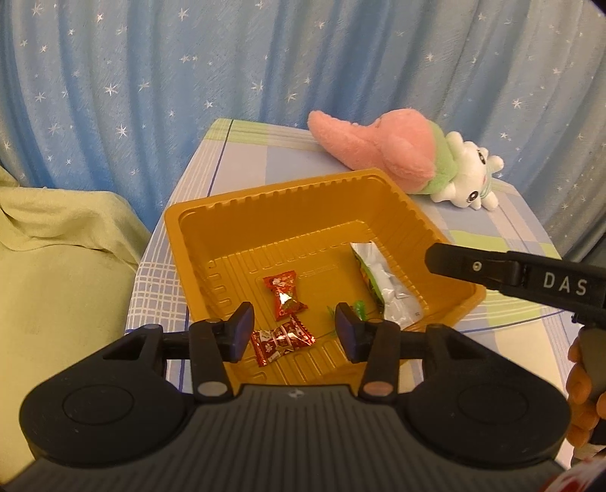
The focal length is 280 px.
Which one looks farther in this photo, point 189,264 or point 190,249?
point 190,249

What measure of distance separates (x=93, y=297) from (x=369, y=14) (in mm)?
922

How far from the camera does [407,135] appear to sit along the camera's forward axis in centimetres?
37.4

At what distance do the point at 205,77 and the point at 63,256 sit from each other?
2.051 feet

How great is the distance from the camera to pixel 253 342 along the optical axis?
23.8cm

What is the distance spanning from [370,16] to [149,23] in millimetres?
466

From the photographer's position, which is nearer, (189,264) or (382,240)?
(189,264)

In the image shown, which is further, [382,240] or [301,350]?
[382,240]

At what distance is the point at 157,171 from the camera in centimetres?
67.7

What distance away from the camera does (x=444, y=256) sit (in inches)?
5.99

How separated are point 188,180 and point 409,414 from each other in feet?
1.303

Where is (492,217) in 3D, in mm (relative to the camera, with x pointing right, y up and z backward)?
(401, 48, -480)

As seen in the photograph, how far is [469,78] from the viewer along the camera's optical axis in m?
0.481

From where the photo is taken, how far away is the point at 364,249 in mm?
312

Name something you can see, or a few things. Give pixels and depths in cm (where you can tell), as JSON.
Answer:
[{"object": "pale green cloth", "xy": [57, 246], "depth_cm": 61.9}, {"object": "blue starred curtain", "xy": [227, 57], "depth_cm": 47.1}, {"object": "green wrapped candy", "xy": [358, 309]}, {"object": "silver snack packet", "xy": [383, 284], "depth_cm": 28.7}, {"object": "golden plastic tray", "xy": [212, 227], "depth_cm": 27.6}]

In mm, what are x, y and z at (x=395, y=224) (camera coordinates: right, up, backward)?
(124, 20, -340)

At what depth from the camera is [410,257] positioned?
325 mm

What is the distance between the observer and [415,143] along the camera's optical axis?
368mm
